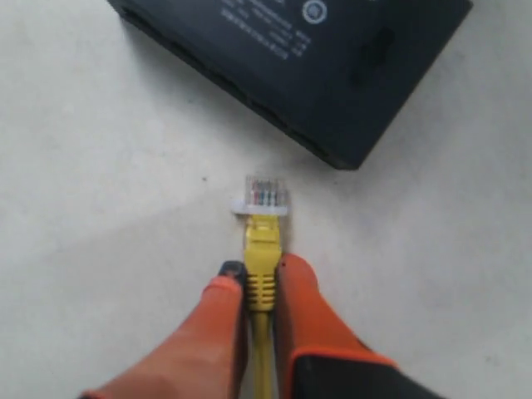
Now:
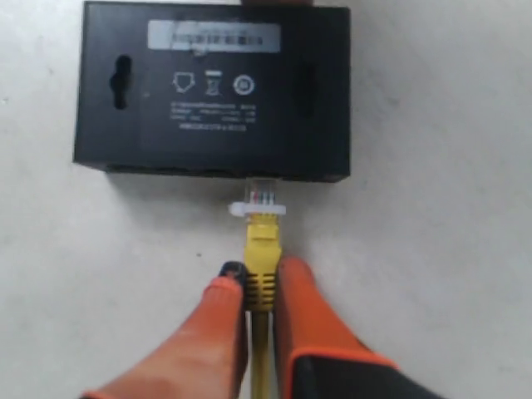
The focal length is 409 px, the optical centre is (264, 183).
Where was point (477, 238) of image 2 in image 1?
[508, 232]
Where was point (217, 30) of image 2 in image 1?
out of view
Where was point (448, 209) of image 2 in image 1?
[488, 195]
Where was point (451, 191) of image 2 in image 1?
[498, 177]
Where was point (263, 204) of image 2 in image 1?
moved
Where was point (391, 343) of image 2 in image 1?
[388, 316]
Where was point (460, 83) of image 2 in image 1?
out of view
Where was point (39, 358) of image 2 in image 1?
[13, 244]
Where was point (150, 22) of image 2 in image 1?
out of view
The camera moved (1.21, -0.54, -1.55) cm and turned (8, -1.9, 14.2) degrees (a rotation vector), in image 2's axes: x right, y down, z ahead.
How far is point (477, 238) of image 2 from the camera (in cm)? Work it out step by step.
Match in image 1: (508, 232)
Lens distortion: small
Without the rotation = (508, 232) rotated by (-8, 1.9, -14.2) degrees = (543, 226)
Shift in x = 543 - 477 = 66 px
Pixels from centre = 543 - 264 = 279 px
Depth = (focal length * move right - pixels from centre * move ahead) / shift = (409 * 1.21 - 279 * (-1.55)) / 66 = (494.89 - (-432.45)) / 66 = 927.34 / 66 = 14.1 cm
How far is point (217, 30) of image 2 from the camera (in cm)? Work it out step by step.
Match in image 1: out of view, so can't triangulate
Depth by eye: about 12.4 cm
